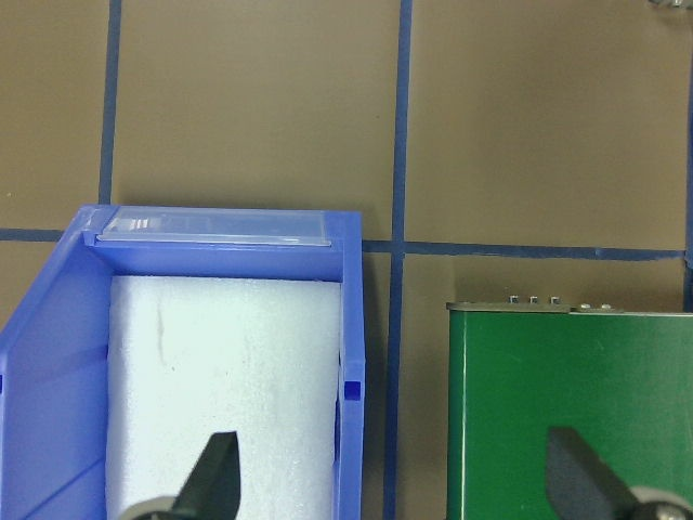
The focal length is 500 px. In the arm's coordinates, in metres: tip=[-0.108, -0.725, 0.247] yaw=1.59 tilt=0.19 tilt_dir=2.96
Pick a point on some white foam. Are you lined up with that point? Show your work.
White foam: pixel (212, 354)
Spot straight below the gripper: (366, 383)
Offset right in the picture: about -0.109 m
Offset up in the picture: about 0.006 m
Picture right, in the arm's axes = (cos(yaw), sin(yaw)) = (cos(1.59), sin(1.59)) = (-0.019, 1.000)
Picture up, in the arm's axes = (-sin(yaw), cos(yaw)) = (-1.000, -0.019)
Move = offset right * picture right + offset up * picture up = -0.109 * (-0.019, 1.000) + 0.006 * (-1.000, -0.019) = (-0.004, -0.109) m
New position = tip + move = (-0.108, -0.725) + (-0.004, -0.109) = (-0.112, -0.834) m
Distance to move = sqrt((-0.004)^2 + (-0.109)^2) = 0.109 m
Lined up (within 0.02 m)? 0.109 >= 0.02, so no
